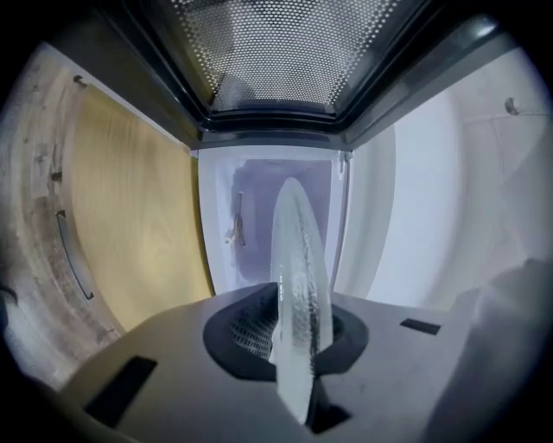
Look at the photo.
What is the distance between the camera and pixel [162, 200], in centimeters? 12.4
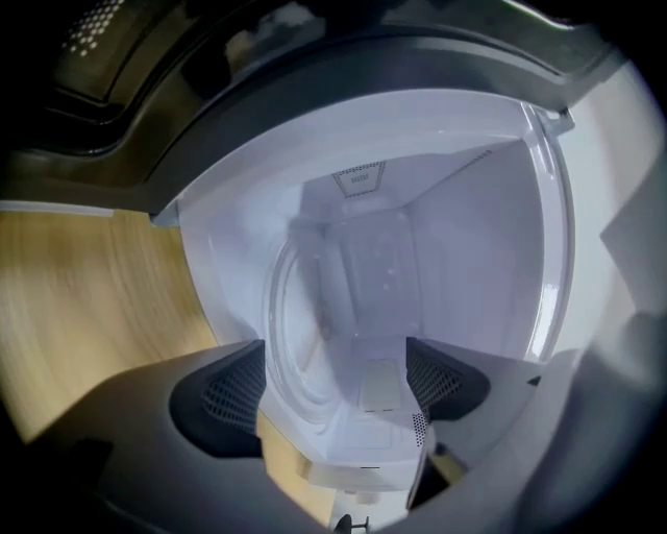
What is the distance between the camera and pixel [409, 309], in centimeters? 32.2
